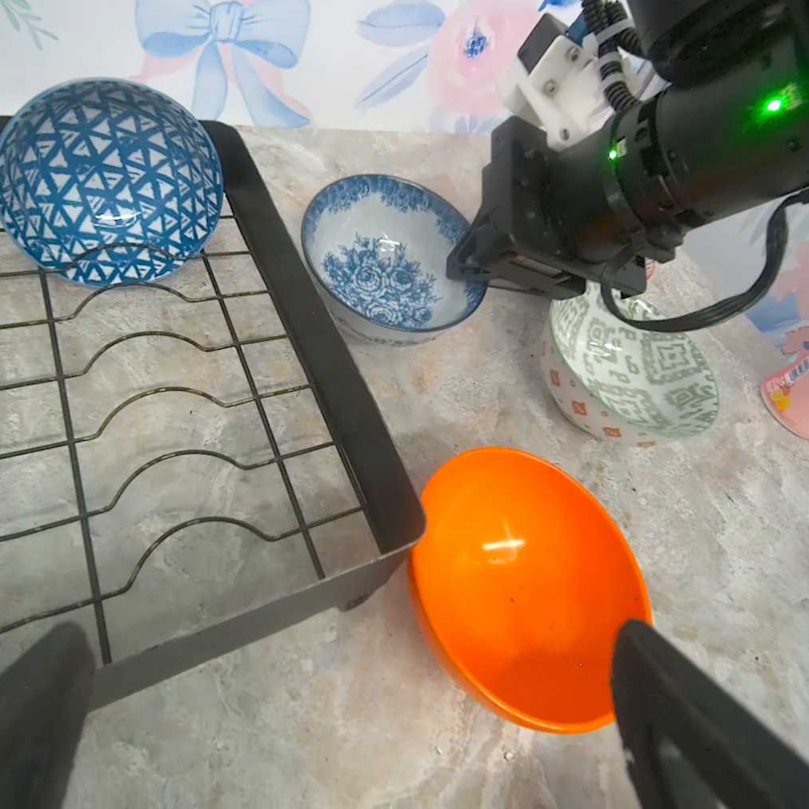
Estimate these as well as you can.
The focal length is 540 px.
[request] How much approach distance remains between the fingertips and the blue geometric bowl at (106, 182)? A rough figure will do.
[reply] 272 millimeters
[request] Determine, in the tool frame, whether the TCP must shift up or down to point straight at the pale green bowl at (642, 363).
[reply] down
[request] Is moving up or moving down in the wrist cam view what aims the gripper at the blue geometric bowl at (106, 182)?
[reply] up
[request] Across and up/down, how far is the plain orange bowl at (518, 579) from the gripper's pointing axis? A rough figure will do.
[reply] 87 millimeters right, then 135 millimeters down
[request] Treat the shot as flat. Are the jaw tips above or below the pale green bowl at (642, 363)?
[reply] below
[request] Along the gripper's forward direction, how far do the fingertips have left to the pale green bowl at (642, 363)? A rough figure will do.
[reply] 281 millimeters
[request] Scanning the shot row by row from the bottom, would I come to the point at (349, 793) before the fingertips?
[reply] yes
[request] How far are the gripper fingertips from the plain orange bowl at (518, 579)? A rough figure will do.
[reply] 208 millimeters
